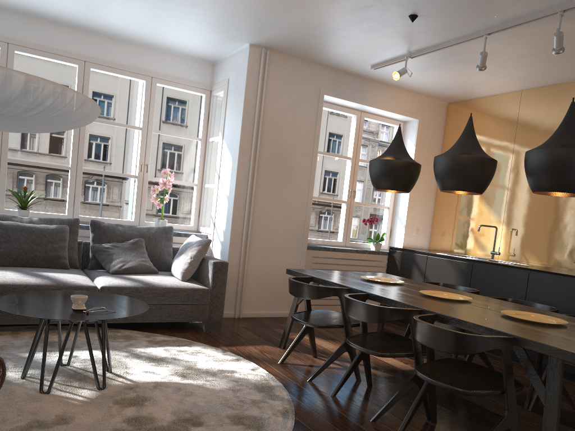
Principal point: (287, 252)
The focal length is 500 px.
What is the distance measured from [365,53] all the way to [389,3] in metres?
1.14

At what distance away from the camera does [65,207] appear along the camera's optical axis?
178 ft

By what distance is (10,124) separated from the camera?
8.73 ft

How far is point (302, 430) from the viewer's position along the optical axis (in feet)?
8.67

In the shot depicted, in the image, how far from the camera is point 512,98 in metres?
5.59

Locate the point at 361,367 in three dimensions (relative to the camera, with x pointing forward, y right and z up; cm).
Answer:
(393, 59, -91)

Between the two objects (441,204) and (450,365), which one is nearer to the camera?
(450,365)

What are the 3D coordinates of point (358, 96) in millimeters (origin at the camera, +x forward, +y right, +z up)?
(5701, 815, 1792)

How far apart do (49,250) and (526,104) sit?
5.09 m

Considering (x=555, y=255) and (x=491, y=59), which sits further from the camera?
(x=555, y=255)

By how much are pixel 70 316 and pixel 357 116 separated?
441cm

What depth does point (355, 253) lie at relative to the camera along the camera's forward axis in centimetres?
594

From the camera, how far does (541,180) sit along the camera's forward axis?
2.73 metres

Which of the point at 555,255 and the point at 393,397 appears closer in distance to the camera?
the point at 393,397

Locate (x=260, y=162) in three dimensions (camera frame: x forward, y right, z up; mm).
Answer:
(5184, -278, 944)

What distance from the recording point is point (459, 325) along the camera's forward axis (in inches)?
104

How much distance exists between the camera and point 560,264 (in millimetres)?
5016

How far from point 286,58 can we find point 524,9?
7.78ft

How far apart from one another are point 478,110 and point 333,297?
2.85 metres

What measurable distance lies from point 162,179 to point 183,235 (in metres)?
0.65

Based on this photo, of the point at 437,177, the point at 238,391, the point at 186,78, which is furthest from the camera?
the point at 186,78

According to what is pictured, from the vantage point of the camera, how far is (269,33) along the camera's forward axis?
4629mm

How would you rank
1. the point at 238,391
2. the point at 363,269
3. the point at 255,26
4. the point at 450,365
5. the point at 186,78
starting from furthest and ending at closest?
the point at 363,269 → the point at 186,78 → the point at 255,26 → the point at 238,391 → the point at 450,365
